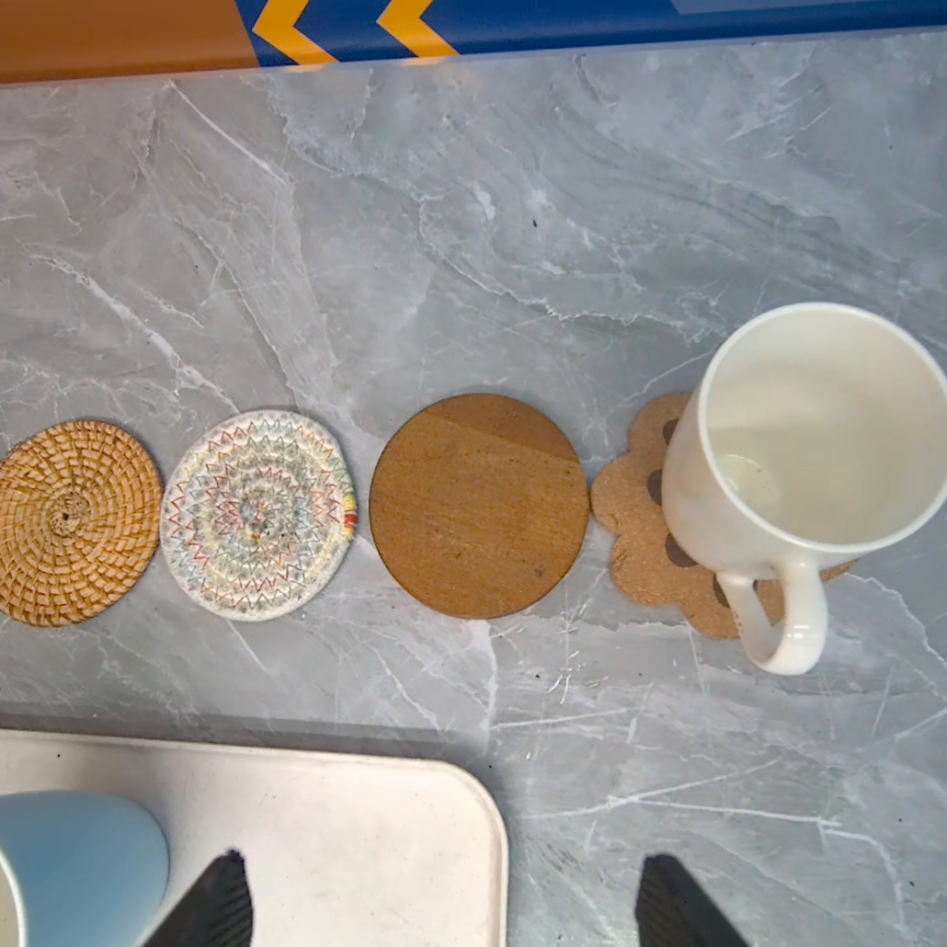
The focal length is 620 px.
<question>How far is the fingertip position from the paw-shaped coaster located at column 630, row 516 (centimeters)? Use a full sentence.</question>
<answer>From the end effector fingertips to the paw-shaped coaster located at column 630, row 516 it is 23.6 cm.</answer>
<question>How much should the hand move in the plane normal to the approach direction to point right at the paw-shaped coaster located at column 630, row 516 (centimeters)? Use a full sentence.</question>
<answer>It's 9.0 cm to the right and 4.3 cm down in the gripper's frame.</answer>
